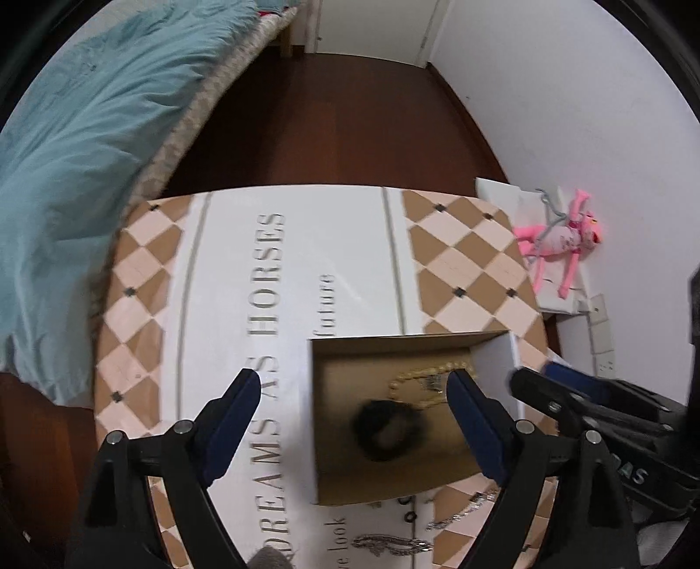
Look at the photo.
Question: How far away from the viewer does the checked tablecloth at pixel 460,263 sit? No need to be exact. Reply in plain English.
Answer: Around 31 cm.

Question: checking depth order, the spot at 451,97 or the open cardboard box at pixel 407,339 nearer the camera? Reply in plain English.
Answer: The nearer one is the open cardboard box at pixel 407,339.

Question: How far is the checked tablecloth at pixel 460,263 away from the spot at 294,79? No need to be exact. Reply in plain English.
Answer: Roughly 159 cm.

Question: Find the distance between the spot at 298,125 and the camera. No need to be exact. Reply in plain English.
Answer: Close to 100 cm.

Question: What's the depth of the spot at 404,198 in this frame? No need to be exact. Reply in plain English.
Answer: It's 33 cm away.

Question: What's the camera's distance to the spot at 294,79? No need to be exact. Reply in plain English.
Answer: I'd estimate 117 cm.

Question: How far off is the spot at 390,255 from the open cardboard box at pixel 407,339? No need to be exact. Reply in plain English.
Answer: Just about 12 cm.

